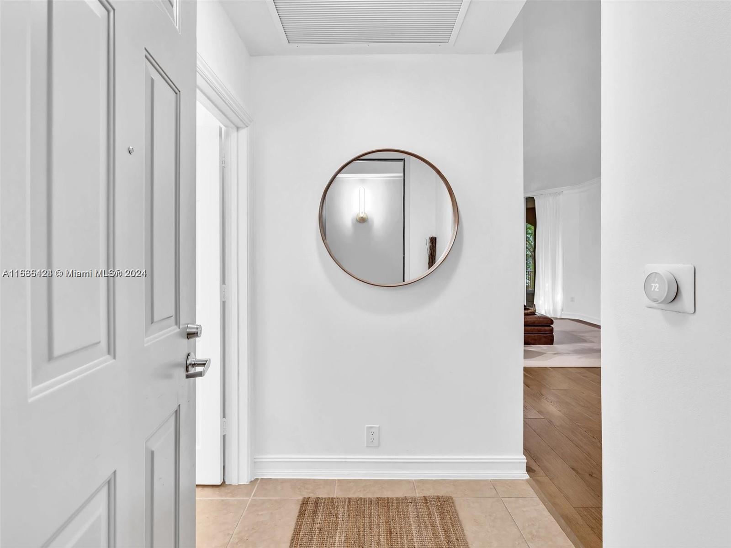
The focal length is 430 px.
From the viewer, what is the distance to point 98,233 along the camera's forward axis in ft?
2.29

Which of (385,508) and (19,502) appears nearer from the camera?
(19,502)

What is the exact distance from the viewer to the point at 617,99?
1027 mm

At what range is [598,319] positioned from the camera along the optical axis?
7.86 metres

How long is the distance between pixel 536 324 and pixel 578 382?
77.5 inches

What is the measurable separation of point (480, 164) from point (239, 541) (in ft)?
7.10

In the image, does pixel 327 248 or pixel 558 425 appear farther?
pixel 558 425

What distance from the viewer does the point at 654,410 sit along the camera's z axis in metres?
0.90

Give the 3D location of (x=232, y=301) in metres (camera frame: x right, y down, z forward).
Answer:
(-0.70, 0.14, 2.28)

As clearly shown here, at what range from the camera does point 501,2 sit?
1862 mm

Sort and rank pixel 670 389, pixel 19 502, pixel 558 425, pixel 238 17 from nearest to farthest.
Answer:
pixel 19 502, pixel 670 389, pixel 238 17, pixel 558 425

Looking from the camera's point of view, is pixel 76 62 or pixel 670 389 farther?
pixel 670 389

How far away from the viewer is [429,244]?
7.84 ft

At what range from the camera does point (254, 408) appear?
239cm

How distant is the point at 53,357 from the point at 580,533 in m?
2.16

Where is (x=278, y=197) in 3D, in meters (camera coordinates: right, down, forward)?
(-0.48, -0.42, 2.38)

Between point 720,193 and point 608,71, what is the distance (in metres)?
0.51

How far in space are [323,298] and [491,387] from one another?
1.06 meters

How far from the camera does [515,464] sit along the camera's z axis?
2371 millimetres

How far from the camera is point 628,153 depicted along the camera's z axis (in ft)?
3.24

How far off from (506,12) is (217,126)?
1490 millimetres

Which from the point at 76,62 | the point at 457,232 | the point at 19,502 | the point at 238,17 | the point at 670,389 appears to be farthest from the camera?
the point at 457,232

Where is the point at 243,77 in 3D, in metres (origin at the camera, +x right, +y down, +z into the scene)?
(-0.63, -1.01, 2.22)
